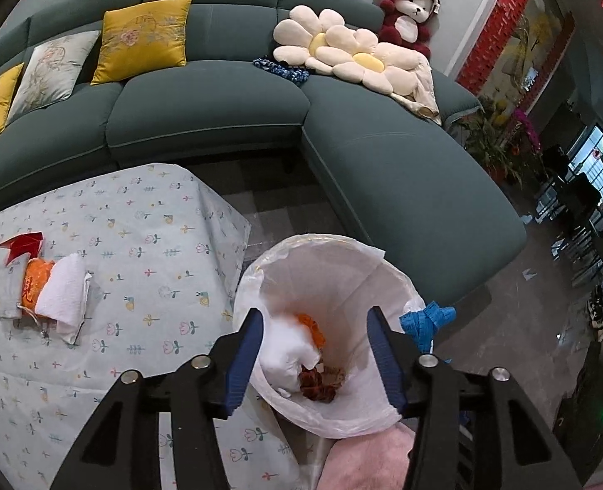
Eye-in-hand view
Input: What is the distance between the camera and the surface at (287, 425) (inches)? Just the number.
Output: 10.7
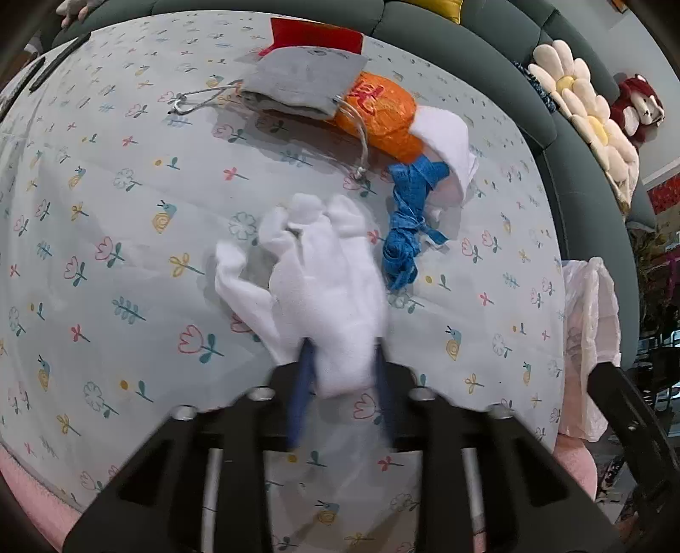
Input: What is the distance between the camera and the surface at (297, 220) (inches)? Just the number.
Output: 5.3
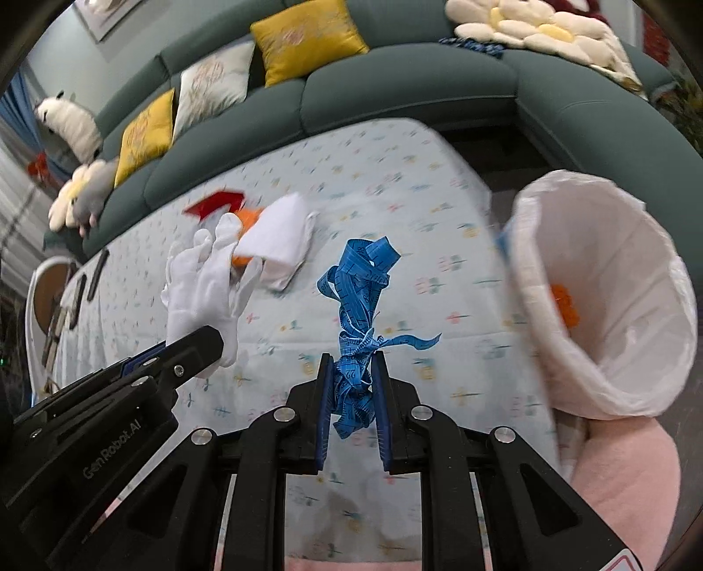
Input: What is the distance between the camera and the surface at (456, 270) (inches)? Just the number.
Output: 8.9
